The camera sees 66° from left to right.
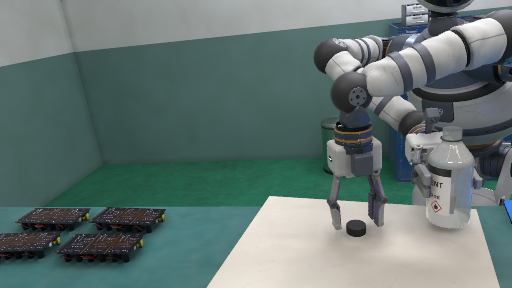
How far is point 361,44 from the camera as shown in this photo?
1054mm

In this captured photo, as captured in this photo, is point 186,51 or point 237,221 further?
point 186,51

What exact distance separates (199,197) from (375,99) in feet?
6.397

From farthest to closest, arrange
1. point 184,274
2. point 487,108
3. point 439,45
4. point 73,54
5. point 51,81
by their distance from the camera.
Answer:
point 73,54 > point 51,81 > point 487,108 > point 184,274 > point 439,45

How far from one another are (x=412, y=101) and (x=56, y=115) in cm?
271.0

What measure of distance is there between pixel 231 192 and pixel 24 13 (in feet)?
6.252

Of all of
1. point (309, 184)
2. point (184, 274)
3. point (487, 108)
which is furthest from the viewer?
point (309, 184)

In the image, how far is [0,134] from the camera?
2.499m

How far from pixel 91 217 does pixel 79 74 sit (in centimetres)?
270.1

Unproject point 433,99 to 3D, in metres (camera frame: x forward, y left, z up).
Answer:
(1.051, -0.476, 0.119)

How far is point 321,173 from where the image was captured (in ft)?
9.245

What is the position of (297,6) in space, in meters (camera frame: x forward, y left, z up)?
(2.749, -0.291, 0.965)

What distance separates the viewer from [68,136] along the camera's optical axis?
3.110 metres

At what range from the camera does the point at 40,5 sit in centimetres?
287.8

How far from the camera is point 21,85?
267.7 centimetres

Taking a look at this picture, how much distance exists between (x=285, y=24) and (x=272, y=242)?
2.330 meters

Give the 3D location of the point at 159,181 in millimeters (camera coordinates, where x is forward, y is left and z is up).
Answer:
(3016, 743, -289)

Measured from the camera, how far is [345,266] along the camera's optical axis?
639 mm

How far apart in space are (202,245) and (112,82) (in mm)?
2798

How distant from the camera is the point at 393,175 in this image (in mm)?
2655

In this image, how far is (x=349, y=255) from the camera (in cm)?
66.6

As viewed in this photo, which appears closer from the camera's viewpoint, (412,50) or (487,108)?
(412,50)

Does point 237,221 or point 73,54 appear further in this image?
point 73,54
